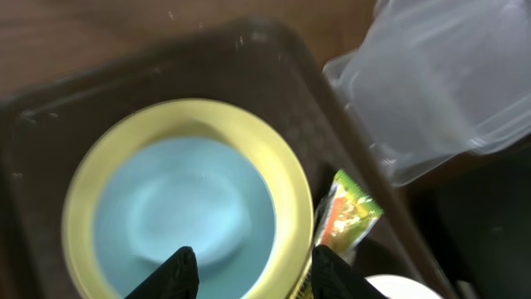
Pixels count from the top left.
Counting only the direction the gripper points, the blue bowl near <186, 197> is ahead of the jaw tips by 12.7 centimeters.
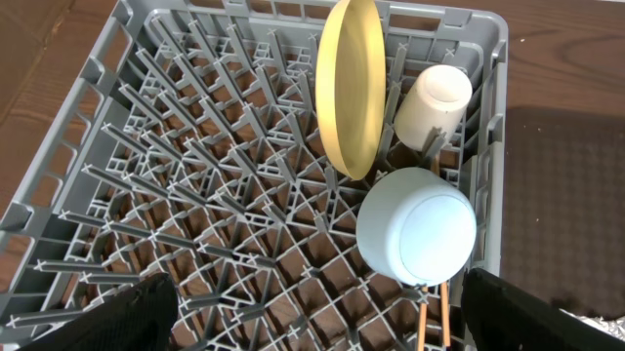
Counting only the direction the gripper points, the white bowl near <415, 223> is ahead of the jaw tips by 16.1 centimeters.
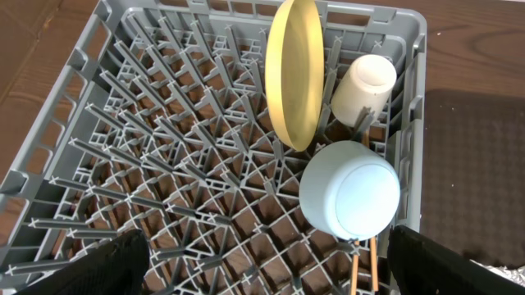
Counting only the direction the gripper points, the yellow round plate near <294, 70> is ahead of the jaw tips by 28.1 centimeters.
